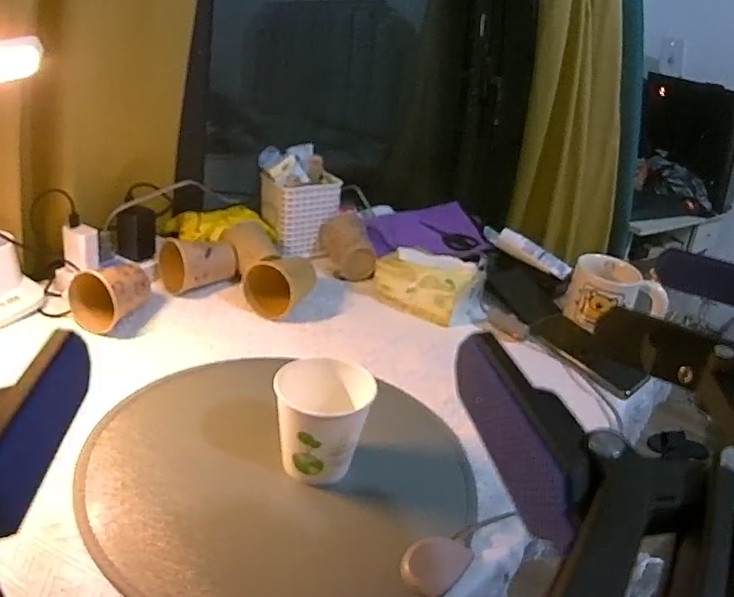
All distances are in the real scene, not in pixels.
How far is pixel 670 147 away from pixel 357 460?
1875mm

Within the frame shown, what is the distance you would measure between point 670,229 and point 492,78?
826mm

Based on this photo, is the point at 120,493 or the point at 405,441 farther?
the point at 405,441

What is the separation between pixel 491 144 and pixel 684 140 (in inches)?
39.43

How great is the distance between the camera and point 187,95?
2.161 feet

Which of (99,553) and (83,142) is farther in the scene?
(83,142)

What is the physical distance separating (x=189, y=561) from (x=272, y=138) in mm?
774

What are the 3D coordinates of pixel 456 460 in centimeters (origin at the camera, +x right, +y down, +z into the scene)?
(8.2, 14.3, 42.6)

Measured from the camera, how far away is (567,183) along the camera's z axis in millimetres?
1238

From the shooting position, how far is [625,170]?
1203mm

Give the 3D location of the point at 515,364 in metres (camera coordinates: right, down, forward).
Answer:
(0.032, 0.015, 0.107)

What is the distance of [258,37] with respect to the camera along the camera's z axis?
0.770 meters

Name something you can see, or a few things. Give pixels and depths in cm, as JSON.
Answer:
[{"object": "round grey mat", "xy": [190, 512], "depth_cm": 33.0}, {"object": "white paper cup", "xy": [324, 431], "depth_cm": 34.5}]

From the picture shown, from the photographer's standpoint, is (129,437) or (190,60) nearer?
(129,437)

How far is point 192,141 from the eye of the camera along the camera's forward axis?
0.701m

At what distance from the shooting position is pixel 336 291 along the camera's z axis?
0.690m

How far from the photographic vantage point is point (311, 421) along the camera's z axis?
0.339 metres

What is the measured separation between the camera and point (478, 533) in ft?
1.166
